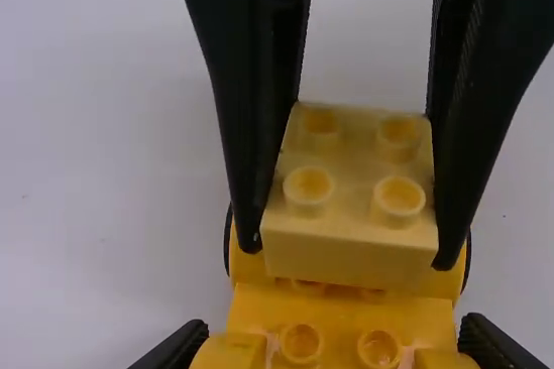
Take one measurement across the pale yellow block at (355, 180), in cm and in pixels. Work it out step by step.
Actual span ≈ 3.8 cm
Endpoints: (344, 283), (363, 108)
Span in the image = √((363 - 344)² + (283 - 108)²) = 176 px
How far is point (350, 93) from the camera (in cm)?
17.4
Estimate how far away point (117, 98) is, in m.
0.166
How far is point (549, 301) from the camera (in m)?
0.114
